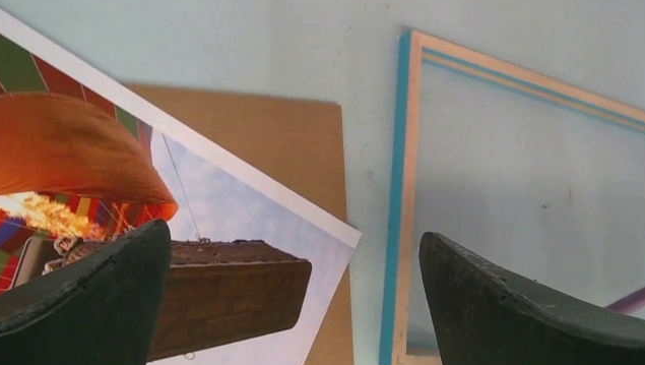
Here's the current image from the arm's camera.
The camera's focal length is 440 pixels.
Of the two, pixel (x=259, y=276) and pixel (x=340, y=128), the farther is pixel (x=340, y=128).
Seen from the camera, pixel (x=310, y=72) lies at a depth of 16.7 inches.
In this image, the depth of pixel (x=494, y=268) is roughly 4.4 inches.
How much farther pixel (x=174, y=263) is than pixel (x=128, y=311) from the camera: 9.0 inches.
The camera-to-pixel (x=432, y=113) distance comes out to 18.9 inches.
